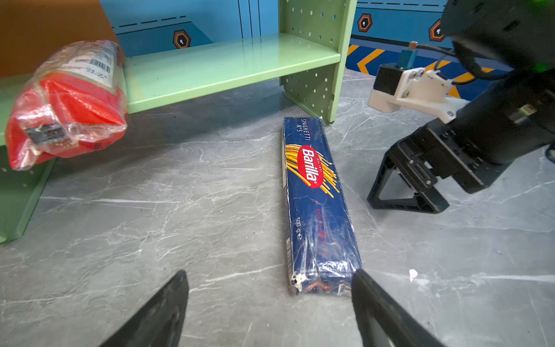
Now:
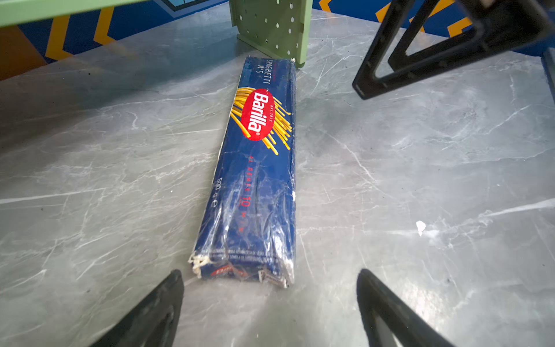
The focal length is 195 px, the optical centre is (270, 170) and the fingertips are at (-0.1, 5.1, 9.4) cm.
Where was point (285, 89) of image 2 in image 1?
[322, 143]
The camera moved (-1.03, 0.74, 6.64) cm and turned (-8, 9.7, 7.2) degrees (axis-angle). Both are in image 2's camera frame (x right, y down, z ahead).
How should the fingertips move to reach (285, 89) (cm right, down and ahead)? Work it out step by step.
In image 1: (322, 143)
Lens distortion: small, but non-square pixels can throw off triangulation
Estimated depth ~ 23.0 cm
Right of the camera ~ 1.8 cm
Down from the camera ~ -8.9 cm
From the fingertips = (right, down, depth) - fingertips = (1.8, -8.9, 23.0) - (-0.1, 5.1, 9.4) = (1.9, -14.0, 13.6) cm
Would closing now pinch that exact spot? no
